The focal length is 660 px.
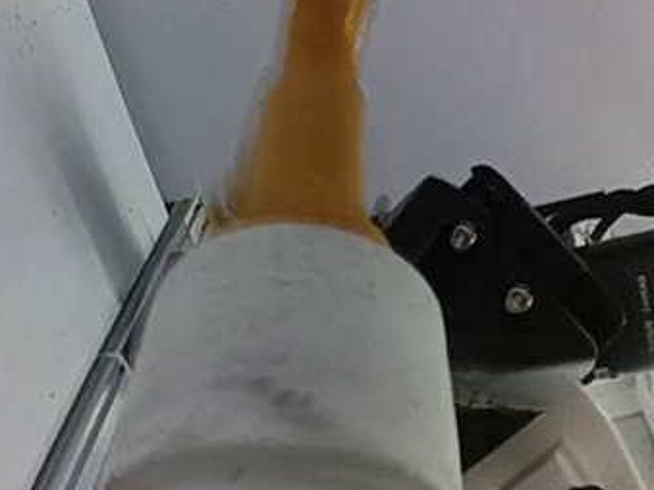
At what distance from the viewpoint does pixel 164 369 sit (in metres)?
0.091

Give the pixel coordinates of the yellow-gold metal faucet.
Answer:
(309, 114)

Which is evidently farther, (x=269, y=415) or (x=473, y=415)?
(x=473, y=415)

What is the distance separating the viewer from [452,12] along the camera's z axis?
69.0cm

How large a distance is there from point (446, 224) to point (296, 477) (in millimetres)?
105

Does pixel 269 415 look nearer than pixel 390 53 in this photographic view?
Yes

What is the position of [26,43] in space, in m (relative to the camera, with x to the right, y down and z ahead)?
(-0.275, -0.179, 0.534)

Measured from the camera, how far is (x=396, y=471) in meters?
0.077

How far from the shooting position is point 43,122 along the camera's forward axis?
0.549 metres

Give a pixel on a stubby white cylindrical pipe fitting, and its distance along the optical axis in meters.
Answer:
[280,384], 0.083 meters

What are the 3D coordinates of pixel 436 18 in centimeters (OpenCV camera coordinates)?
(12.5, -25.0, 69.5)

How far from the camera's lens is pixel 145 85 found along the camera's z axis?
0.748 metres

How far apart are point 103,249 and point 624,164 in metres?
0.626

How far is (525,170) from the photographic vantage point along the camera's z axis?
78.4cm

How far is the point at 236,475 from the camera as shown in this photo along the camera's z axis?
0.246ft

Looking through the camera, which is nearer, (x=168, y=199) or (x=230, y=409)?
(x=230, y=409)

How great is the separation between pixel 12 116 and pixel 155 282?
0.857ft

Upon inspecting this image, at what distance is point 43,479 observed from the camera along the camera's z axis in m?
0.456
